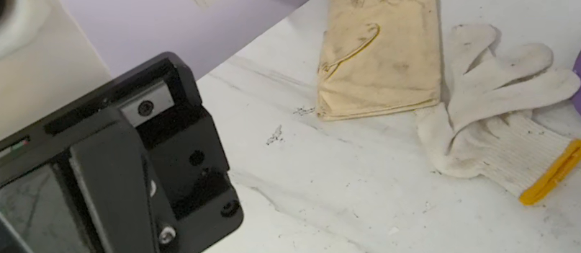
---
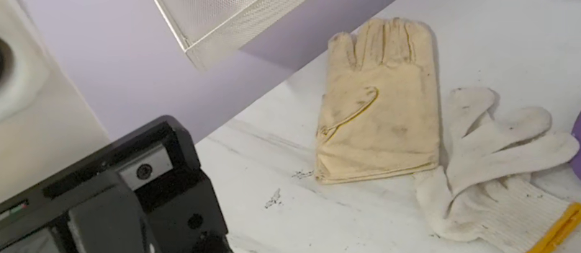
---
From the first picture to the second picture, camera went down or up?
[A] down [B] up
[B] up
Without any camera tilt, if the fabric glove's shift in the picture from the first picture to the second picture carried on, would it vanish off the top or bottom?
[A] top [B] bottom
[B] bottom
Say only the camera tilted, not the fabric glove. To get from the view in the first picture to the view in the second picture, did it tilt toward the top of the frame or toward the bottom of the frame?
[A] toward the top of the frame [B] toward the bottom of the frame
[A] toward the top of the frame
